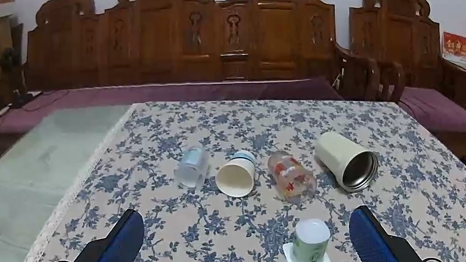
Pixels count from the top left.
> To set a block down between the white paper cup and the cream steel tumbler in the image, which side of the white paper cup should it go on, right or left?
right
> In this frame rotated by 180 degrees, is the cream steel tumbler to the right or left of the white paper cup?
left
